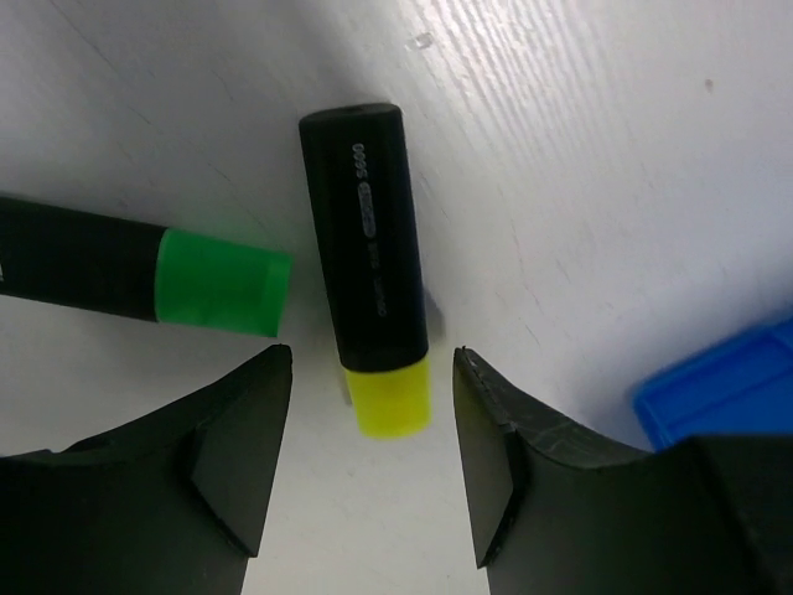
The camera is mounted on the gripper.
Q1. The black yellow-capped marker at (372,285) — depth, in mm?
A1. around 129 mm

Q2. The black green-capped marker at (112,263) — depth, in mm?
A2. around 116 mm

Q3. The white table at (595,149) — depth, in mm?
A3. around 128 mm

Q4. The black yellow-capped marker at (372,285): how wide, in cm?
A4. around 2.6 cm

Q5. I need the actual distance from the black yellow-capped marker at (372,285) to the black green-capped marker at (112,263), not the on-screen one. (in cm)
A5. around 6.4 cm

